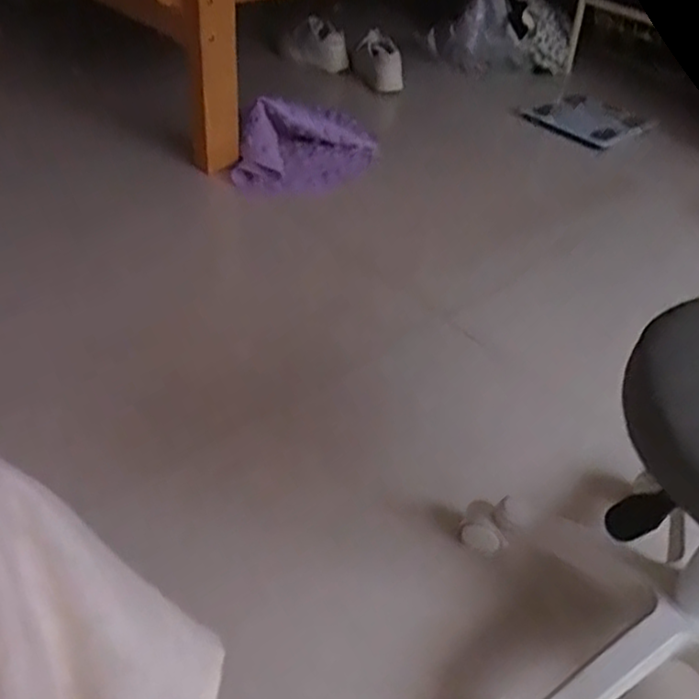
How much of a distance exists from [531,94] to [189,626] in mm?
1727

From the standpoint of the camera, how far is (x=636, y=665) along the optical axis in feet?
2.113

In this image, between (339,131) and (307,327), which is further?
(339,131)

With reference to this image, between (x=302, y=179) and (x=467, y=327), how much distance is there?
19.60 inches

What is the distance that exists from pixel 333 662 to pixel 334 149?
106.4 cm

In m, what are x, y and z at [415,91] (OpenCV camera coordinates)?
(0.168, -0.663, 1.847)

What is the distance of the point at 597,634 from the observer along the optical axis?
2.298 ft

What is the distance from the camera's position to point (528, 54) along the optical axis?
196.5 centimetres

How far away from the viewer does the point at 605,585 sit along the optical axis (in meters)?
0.723

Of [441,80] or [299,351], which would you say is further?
[441,80]

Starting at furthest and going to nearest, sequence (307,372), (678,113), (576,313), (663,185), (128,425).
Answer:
(678,113) > (663,185) > (576,313) > (307,372) > (128,425)

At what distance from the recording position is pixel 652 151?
63.83 inches

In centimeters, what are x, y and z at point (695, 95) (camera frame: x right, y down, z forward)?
(85.7, -62.8, 178.1)

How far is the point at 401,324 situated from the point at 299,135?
23.44 inches

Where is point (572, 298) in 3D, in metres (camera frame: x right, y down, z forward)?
(0.400, -0.091, 1.290)

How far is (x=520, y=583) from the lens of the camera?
77.3cm

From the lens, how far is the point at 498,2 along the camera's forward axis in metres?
1.906

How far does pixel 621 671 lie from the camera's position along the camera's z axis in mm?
646

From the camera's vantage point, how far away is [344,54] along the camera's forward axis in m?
1.832

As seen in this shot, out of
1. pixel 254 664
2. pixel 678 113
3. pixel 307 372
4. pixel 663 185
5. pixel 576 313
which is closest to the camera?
pixel 254 664

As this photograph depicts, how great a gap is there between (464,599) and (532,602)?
7.5 centimetres

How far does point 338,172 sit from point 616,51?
0.960m

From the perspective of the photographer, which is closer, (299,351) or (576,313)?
(299,351)
